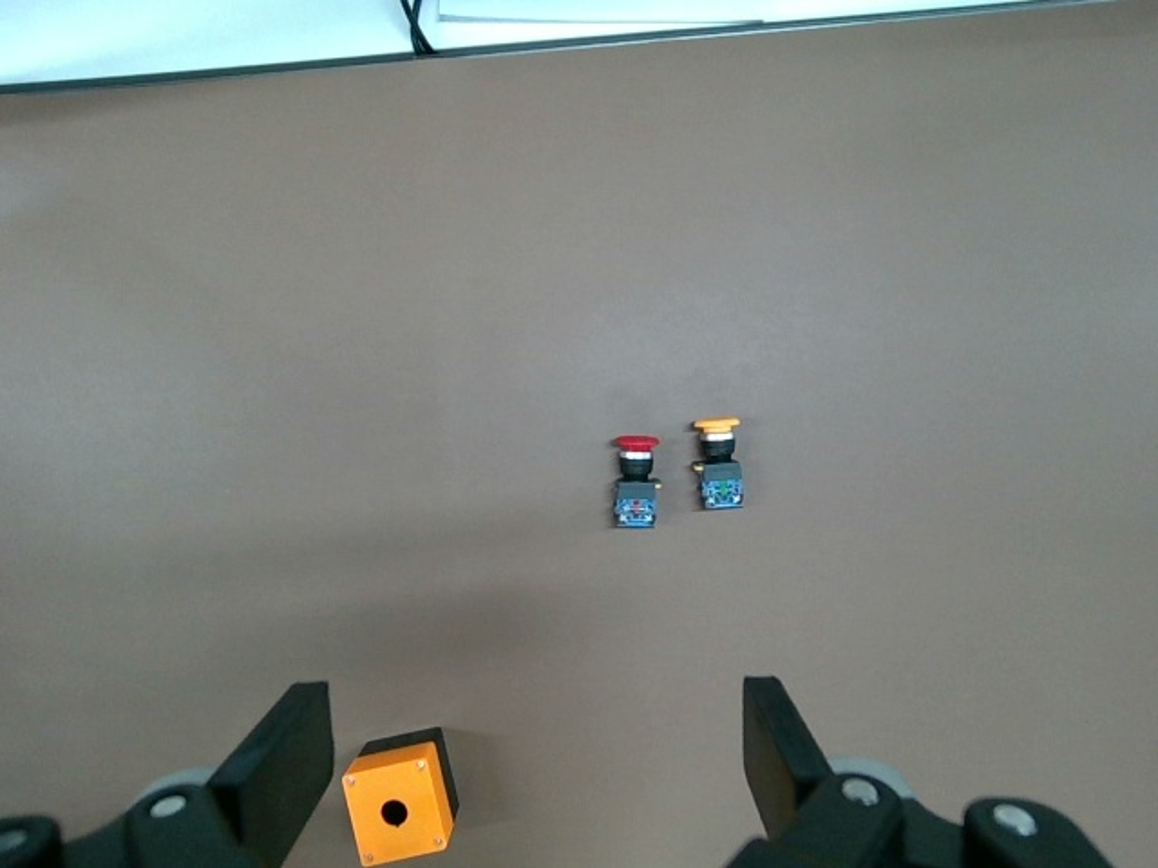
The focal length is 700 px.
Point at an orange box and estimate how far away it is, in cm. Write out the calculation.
Position in the image: (400, 785)
Opposite edges: (347, 809), (453, 785)
Span in pixels = sqrt((453 - 347)**2 + (809 - 785)**2) = 109 px
Real span ~ 8.7 cm
Depth = focal length * real span / span in pixels = 700 * 8.7 / 109 = 55.9 cm
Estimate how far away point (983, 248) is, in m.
0.62
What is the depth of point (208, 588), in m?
0.62
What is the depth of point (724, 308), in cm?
61.9
